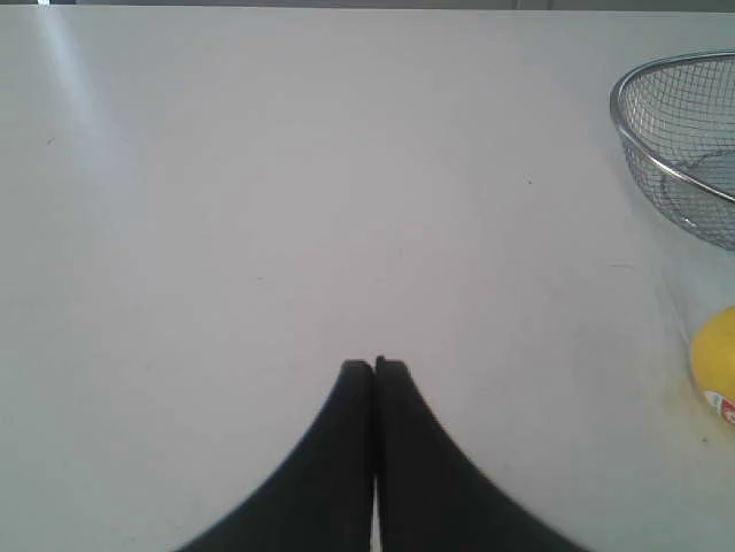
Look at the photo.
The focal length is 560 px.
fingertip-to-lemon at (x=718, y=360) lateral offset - Right by 153 millimeters.
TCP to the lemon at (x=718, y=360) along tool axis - 117 millimeters.
